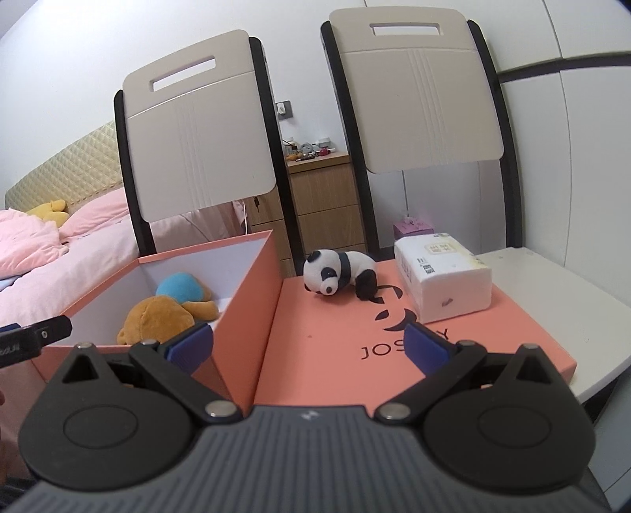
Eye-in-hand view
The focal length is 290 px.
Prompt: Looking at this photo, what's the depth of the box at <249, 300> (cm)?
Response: It's roughly 31.2 centimetres from the lens.

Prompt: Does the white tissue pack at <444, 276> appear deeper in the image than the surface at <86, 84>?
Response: No

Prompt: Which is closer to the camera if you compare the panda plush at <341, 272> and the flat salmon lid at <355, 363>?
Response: The flat salmon lid is in front.

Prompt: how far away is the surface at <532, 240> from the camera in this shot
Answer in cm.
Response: The camera is 47.5 centimetres from the surface at <532, 240>.

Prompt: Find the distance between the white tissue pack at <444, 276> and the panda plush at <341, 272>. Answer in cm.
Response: Straight line: 14.4 centimetres.

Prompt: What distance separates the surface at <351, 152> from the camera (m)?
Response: Maybe 0.475 metres.

